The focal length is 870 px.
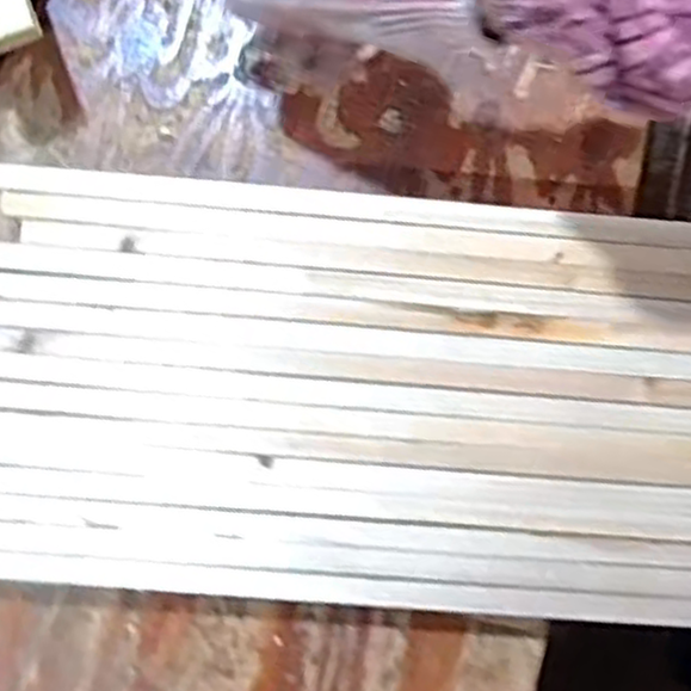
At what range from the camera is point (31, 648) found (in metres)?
0.535

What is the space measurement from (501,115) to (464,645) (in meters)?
0.330

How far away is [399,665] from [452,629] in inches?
1.51

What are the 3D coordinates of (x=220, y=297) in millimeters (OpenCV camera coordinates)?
(-74, -29, 509)

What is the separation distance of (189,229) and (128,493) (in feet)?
0.512

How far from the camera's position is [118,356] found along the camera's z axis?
50.5 centimetres

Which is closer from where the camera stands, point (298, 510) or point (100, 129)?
point (298, 510)

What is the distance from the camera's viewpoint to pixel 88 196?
509mm

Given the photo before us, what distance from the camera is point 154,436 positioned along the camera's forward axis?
1.643ft

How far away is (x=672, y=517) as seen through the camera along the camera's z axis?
502mm

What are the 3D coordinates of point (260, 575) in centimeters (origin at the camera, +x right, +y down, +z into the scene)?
(-4.8, 12.9, 49.6)

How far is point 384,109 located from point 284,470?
238 millimetres

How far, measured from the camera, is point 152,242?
20.03 inches

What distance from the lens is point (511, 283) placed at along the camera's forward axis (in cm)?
50.7

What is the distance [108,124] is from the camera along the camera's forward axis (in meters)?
0.550

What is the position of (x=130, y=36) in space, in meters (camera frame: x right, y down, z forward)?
(-0.141, -0.204, 0.558)

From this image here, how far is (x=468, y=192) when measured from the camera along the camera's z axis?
21.73 inches

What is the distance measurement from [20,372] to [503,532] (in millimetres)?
292

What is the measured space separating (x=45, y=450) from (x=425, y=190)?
0.279 meters
